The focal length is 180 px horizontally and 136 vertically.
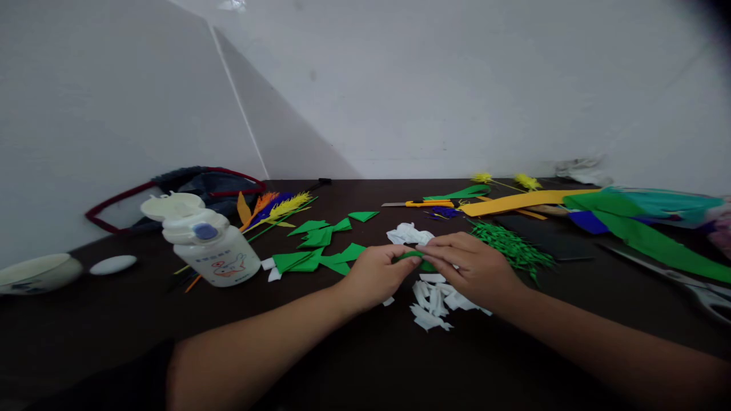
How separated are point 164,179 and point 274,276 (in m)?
0.497

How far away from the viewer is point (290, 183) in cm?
84.8

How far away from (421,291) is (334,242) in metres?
0.201

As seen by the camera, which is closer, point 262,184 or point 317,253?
point 317,253

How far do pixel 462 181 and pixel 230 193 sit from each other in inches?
32.93

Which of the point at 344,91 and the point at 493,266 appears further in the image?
the point at 344,91

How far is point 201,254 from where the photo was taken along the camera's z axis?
0.229 meters

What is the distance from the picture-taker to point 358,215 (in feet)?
1.558

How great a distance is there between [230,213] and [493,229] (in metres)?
0.643

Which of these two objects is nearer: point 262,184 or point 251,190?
point 251,190

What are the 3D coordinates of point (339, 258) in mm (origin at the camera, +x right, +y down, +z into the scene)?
(-47, 134, 327)

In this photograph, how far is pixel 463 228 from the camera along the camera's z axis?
408mm

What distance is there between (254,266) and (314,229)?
0.157m

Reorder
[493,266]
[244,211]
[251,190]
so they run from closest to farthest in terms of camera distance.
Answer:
1. [493,266]
2. [244,211]
3. [251,190]

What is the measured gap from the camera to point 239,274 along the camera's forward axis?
27.3cm

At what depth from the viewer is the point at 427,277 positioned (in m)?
0.275

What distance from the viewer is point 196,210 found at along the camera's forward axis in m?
0.240

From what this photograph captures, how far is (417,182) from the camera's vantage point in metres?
0.774

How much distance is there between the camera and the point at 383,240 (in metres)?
0.377

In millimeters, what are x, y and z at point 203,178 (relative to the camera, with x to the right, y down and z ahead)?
(-452, -91, 499)

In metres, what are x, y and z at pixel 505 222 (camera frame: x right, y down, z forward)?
(0.333, 0.061, 0.423)

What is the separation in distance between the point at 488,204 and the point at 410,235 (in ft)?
0.974

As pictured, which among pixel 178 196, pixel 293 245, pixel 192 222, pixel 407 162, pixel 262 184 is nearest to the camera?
pixel 192 222
